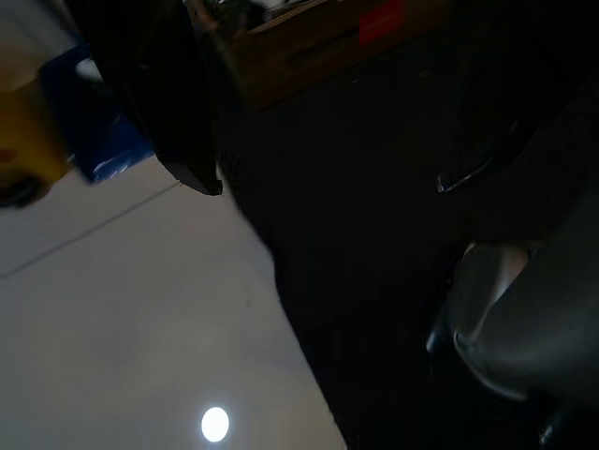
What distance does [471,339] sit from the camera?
28.0 cm

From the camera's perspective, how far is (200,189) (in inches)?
3.92

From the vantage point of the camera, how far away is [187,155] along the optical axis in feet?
0.281

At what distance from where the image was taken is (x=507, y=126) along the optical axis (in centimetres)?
7.8

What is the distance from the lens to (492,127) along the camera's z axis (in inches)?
3.24

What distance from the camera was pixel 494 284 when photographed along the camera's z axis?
27.7cm
